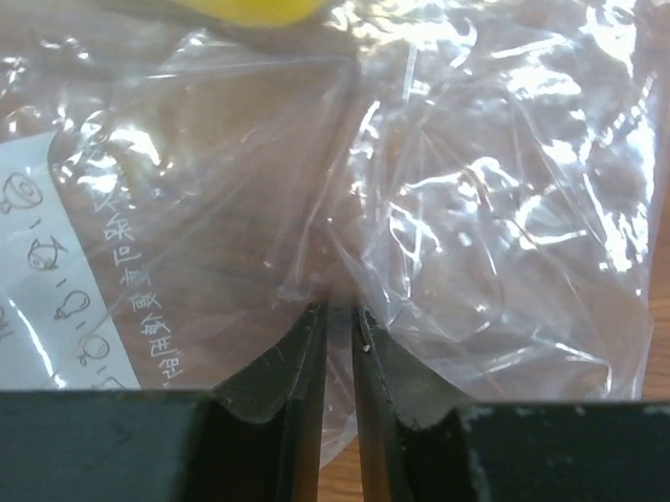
Along the camera's viewing axis, the point at (103,93) is 126 mm out.
The nearer to the camera, of the point at (426,135) and the point at (103,432), is the point at (103,432).
The distance between the camera and the point at (227,254) comes out to 141 mm.
In the depth comparison of the point at (605,269) and the point at (355,89), the closer one is the point at (355,89).
The camera is separated from the point at (517,165) by 138 mm.
Measured point to point, the point at (355,89) and the point at (426,135) are 24 mm apart.
